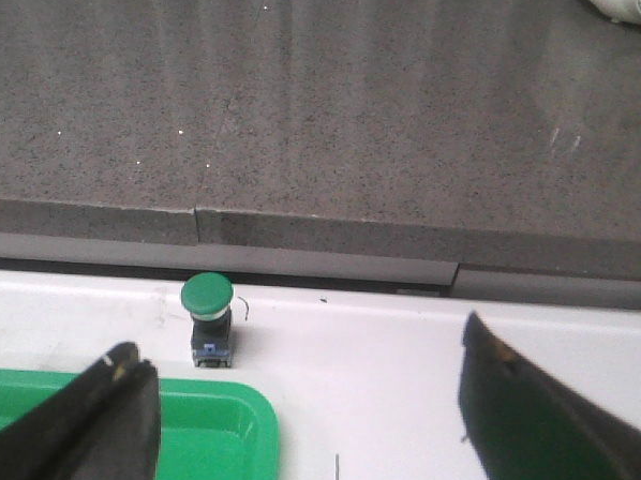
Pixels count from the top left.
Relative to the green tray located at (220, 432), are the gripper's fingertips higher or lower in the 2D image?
higher

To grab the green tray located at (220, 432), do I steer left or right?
left

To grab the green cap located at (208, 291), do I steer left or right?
left

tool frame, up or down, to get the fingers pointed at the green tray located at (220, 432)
down

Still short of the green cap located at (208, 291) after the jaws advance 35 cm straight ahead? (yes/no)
no

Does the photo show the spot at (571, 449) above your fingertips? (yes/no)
no

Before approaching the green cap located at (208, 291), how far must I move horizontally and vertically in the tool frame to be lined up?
6.8 cm left and 10.5 cm down

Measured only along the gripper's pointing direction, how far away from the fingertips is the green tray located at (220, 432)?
roughly 21.0 cm

